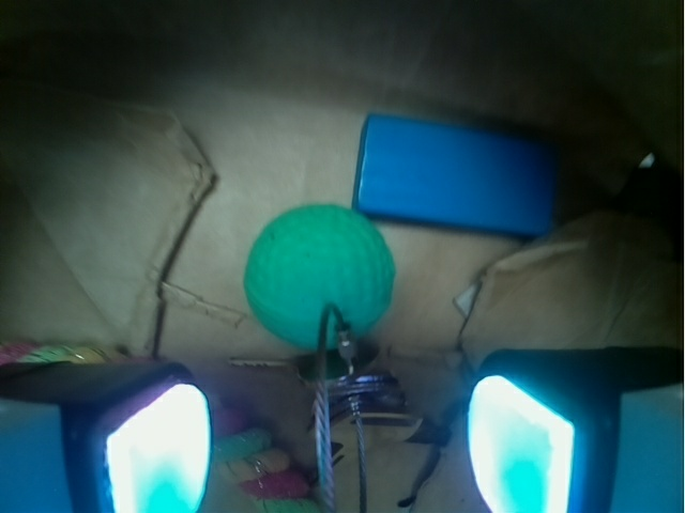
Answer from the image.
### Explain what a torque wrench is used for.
A torque wrench is used to tighten a bolt or nut to a chosen amount of torque.

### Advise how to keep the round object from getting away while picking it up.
Grip both sides around its middle

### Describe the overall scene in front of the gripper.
A green ball and a blue rectangular block sit on a creased brown surface that looks like cardboard or paper. A loop of metal cable with some shiny metal pieces lies near the ball, and a multicoloured braided rope is at the lower left. The lighting is dim, with bright glare on the gripper fingers.

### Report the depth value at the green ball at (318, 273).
82 mm.

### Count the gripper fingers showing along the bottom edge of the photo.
Two fingers

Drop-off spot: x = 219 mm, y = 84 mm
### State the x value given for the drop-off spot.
The x value for the drop-off spot is 219 mm.

